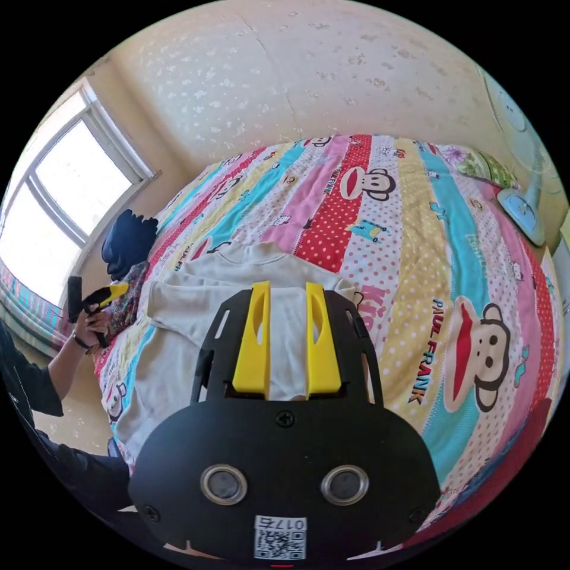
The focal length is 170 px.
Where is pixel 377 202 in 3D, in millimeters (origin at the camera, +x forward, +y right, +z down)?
(340, 228, -220)

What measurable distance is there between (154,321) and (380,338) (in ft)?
1.673

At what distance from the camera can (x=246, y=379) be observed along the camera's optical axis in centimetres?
6.2

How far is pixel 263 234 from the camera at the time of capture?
1.311 feet

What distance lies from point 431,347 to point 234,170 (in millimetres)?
1095

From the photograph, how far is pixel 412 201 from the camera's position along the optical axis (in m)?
0.312

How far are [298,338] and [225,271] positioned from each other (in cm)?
21.9

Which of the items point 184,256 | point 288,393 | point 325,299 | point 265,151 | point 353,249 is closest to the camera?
point 325,299

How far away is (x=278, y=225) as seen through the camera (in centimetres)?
40.0

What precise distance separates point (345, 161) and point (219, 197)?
1.768 ft

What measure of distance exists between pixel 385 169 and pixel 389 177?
0.206ft

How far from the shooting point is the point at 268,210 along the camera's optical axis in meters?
0.458

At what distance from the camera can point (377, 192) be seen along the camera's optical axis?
358mm

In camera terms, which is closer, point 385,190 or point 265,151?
point 385,190

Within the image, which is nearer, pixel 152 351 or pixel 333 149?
pixel 152 351

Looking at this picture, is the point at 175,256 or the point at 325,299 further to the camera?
the point at 175,256

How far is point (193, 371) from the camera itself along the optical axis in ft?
0.907

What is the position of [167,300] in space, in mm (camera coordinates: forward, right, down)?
(357, -301, 21)

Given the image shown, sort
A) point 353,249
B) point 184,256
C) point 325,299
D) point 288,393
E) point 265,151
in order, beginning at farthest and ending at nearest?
point 265,151 > point 184,256 > point 353,249 > point 288,393 > point 325,299

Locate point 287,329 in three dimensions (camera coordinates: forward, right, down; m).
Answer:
(0.237, 0.002, 0.055)

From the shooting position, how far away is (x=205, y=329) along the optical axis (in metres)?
0.299

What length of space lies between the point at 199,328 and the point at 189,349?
0.055 metres

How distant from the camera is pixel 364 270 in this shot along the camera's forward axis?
26.7 cm
